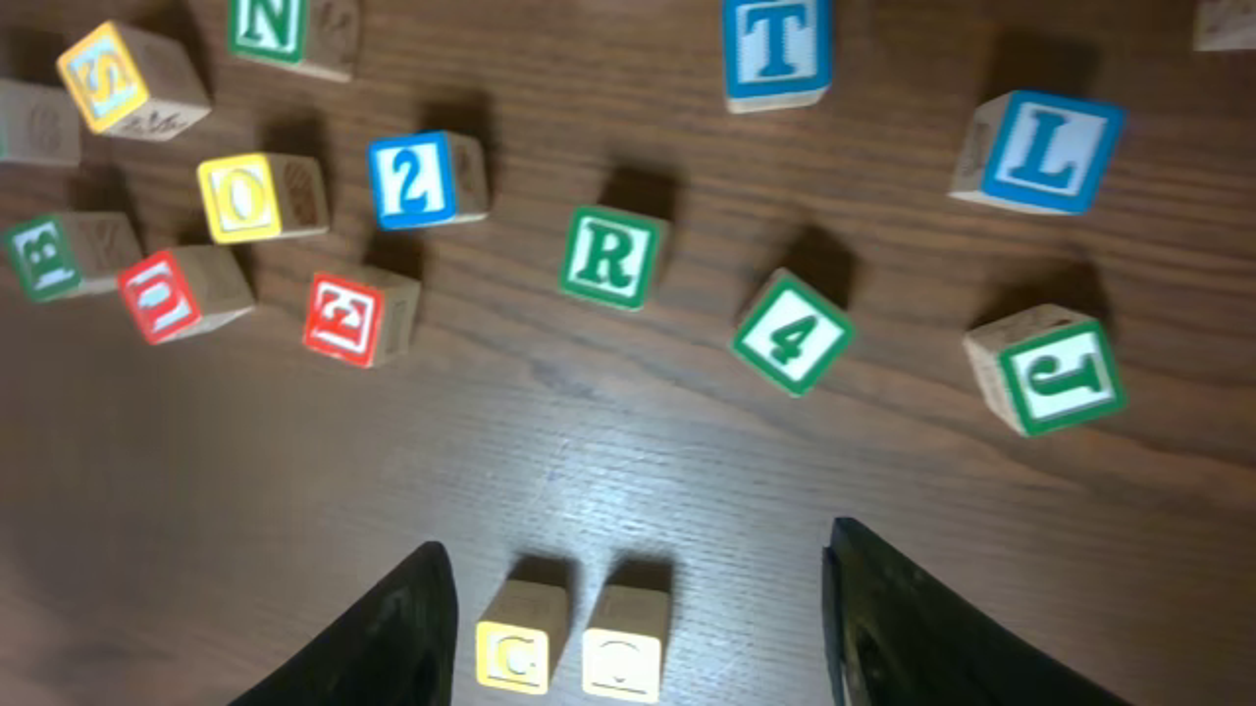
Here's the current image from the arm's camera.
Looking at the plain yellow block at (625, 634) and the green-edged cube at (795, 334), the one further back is the plain yellow block.
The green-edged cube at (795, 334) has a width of 3.2 centimetres.
